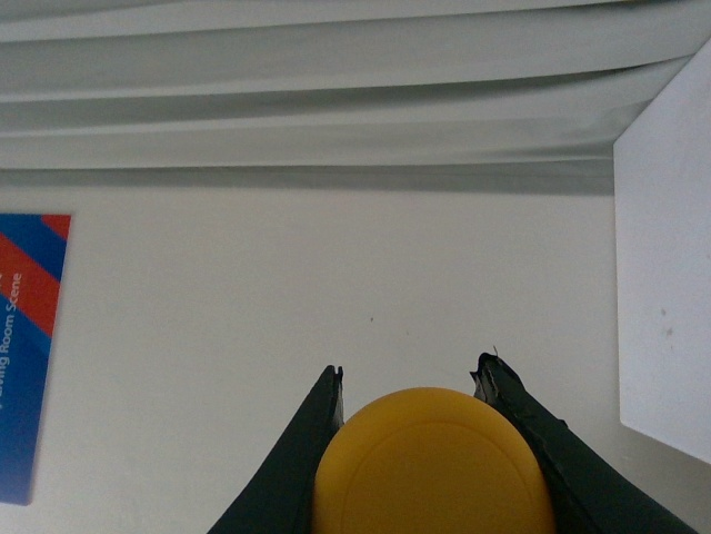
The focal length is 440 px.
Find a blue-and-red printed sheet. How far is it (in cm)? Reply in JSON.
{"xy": [28, 357], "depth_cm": 87.3}
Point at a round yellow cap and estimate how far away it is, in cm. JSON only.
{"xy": [433, 466], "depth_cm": 6.4}
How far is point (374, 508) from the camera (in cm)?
6.3
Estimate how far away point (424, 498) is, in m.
0.063
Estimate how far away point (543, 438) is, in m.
0.072
